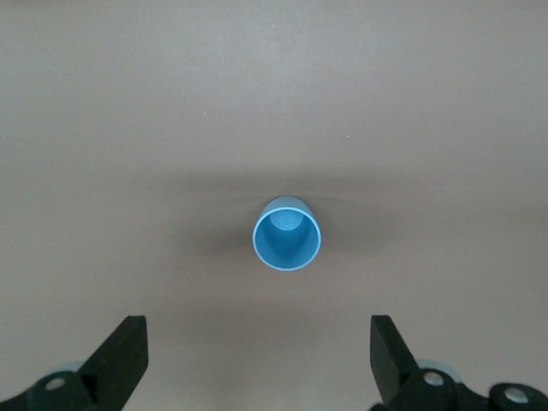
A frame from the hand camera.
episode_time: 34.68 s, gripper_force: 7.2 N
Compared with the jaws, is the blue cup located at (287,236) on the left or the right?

Right, I think.

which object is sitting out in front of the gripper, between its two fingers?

A blue cup

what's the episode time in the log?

The episode time is 34.68 s.

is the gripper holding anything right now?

No, it's empty

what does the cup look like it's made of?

Plastic, by the look of it

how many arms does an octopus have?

An octopus has eight arms.

